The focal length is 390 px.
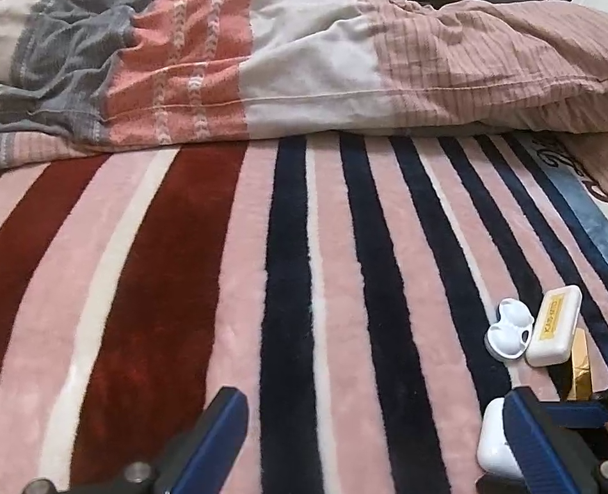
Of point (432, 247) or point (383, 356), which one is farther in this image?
point (432, 247)

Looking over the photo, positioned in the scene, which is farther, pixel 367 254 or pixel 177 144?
pixel 177 144

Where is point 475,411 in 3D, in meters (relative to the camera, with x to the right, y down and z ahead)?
(0.105, 0.102, 0.212)

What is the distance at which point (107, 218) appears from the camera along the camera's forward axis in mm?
306

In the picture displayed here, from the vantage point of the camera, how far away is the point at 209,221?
1.038ft

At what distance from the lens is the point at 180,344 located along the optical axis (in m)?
0.228

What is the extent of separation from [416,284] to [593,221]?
31.4cm

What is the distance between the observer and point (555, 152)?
0.539m

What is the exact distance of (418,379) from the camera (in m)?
0.228

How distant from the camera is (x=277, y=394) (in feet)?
0.694

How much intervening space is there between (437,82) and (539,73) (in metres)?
0.145

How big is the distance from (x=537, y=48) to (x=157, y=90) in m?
0.473

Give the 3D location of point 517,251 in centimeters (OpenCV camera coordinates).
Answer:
(20.3, 0.2, 33.7)

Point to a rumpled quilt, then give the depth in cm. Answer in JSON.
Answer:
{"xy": [249, 44], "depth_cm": 39.9}

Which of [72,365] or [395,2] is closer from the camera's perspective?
[72,365]

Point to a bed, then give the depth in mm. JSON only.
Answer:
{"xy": [313, 250], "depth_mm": 305}

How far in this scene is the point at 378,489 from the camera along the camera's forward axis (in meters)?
0.174

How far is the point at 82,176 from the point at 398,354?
337 mm

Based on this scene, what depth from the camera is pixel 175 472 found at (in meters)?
0.072
